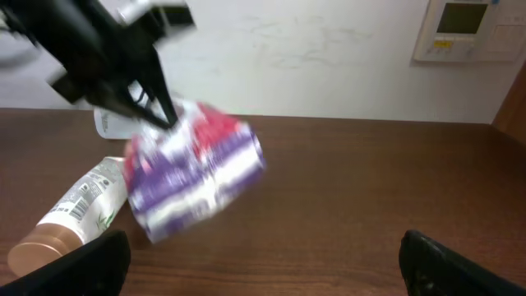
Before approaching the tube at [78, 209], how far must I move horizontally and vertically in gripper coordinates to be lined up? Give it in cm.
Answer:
left: 18 cm, down: 10 cm
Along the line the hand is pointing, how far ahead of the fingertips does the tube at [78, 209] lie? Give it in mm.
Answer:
143 mm
